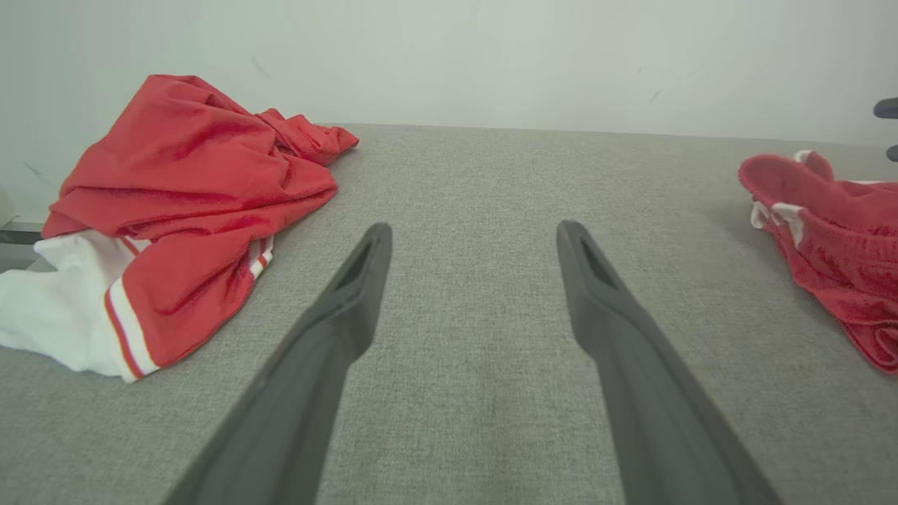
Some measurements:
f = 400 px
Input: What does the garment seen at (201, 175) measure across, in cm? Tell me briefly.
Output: For the garment seen at (201, 175), the width is 18.7 cm.
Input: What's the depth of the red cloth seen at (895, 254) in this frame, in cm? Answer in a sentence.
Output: In camera coordinates, the red cloth seen at (895, 254) has a depth of 18.6 cm.
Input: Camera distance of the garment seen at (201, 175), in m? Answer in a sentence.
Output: The camera sees the garment seen at (201, 175) at a depth of 0.242 m.
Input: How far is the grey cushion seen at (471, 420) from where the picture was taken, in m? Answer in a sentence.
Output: The grey cushion seen at (471, 420) appears at a camera distance of 0.176 m.
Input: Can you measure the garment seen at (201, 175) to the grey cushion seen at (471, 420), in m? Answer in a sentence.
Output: Between the garment seen at (201, 175) and the grey cushion seen at (471, 420), the distance is 0.214 m.
